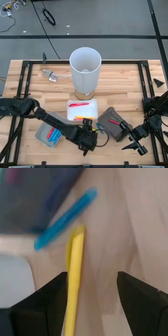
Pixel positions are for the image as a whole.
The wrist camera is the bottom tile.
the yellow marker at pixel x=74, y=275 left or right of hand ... Left.
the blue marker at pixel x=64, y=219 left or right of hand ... Left.
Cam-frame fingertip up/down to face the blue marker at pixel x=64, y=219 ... Up.
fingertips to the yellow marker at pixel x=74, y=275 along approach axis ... 0.04 meters.
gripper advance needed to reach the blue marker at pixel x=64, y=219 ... 0.06 meters.
